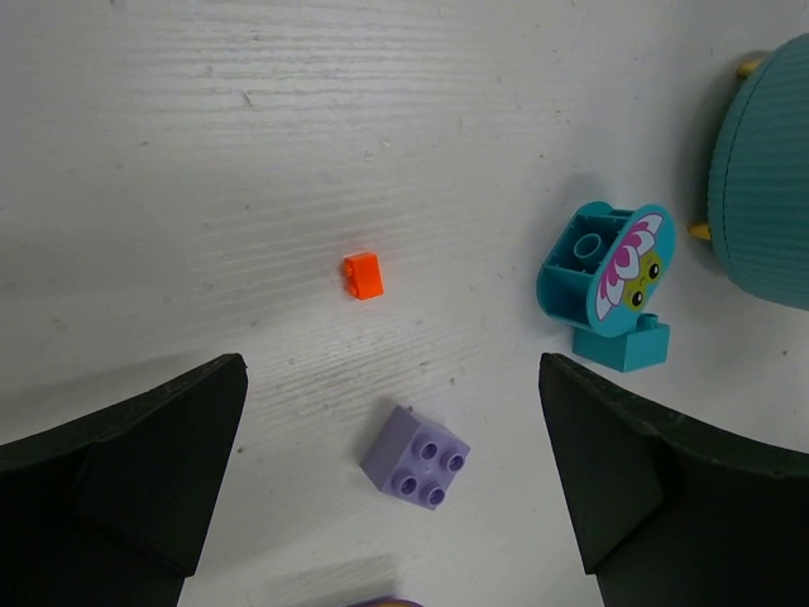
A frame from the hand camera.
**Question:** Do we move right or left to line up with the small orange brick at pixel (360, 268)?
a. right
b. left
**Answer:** b. left

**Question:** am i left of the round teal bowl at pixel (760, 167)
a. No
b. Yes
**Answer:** b. Yes

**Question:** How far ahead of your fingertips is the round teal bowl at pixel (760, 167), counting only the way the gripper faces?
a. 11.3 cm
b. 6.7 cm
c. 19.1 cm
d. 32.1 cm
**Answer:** a. 11.3 cm

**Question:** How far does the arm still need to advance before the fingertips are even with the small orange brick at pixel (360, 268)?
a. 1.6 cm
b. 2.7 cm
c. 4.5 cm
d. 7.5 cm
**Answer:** c. 4.5 cm

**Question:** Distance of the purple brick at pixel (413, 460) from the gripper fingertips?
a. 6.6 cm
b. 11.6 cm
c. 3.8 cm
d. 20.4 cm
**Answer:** a. 6.6 cm

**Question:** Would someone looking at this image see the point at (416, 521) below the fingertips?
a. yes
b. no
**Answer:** a. yes

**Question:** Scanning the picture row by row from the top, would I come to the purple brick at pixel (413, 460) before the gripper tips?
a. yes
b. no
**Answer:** b. no

